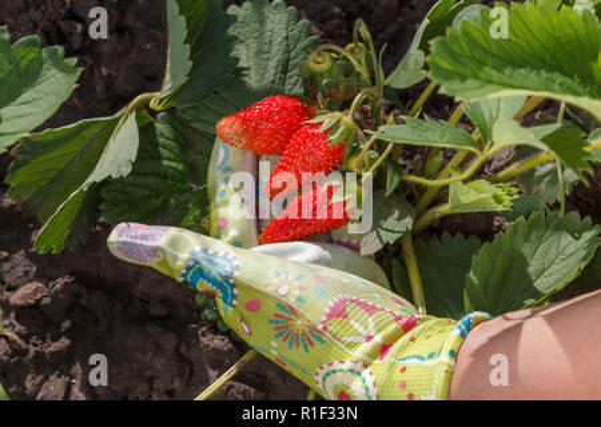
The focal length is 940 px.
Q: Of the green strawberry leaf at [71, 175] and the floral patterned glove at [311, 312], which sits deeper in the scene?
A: the green strawberry leaf
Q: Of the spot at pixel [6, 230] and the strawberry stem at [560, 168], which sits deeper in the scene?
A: the spot at pixel [6, 230]
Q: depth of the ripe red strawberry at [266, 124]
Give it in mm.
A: about 440 millimetres
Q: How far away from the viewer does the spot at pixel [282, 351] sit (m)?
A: about 0.418 metres
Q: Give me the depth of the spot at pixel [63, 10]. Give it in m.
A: about 0.522 metres
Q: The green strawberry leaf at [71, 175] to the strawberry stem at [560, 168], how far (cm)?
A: about 23.6 centimetres
